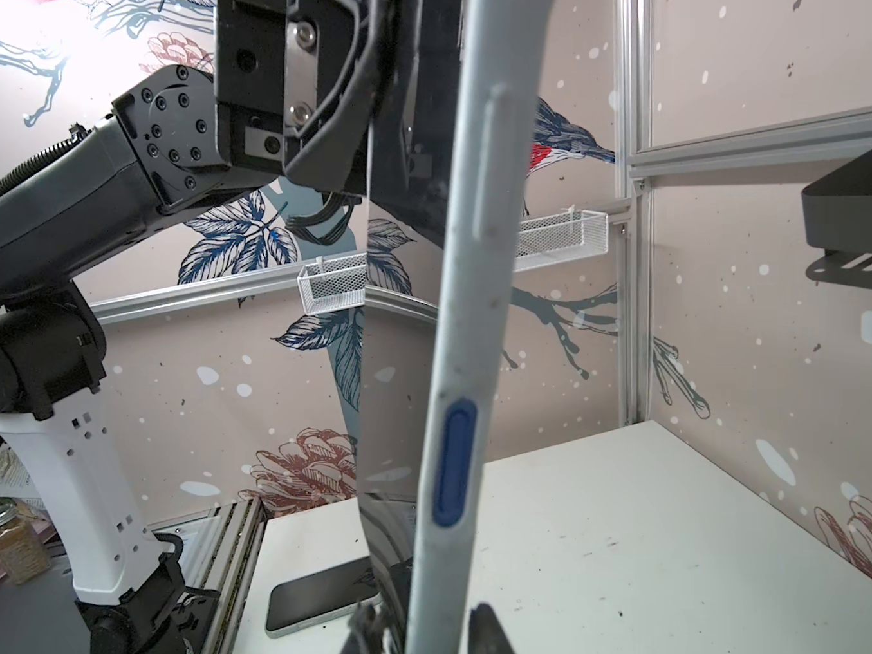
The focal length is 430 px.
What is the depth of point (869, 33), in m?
0.386
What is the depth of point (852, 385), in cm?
46.1
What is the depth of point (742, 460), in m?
0.621
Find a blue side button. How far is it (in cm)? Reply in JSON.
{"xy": [459, 420], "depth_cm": 6.6}
